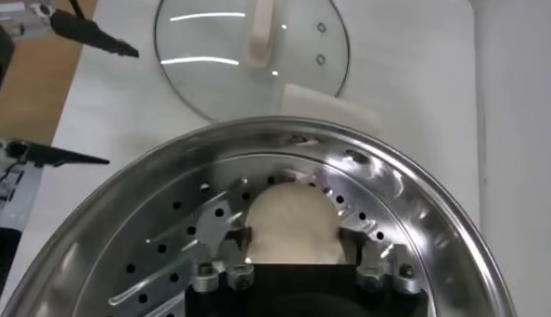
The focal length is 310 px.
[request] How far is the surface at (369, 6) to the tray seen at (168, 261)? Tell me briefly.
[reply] Straight line: 49.9 centimetres.
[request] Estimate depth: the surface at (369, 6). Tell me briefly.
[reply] Looks like 51.7 centimetres.
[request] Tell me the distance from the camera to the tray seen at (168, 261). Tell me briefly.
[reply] Depth: 23.6 centimetres.
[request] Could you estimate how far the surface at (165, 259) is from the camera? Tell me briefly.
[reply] Its depth is about 23.4 centimetres.
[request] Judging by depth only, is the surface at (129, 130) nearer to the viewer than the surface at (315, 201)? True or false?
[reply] False.
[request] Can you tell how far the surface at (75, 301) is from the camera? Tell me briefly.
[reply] Looks like 19.4 centimetres.
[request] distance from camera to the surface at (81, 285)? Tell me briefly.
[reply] That's 19.6 centimetres.
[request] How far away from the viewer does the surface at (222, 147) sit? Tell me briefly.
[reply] Close to 24.0 centimetres.
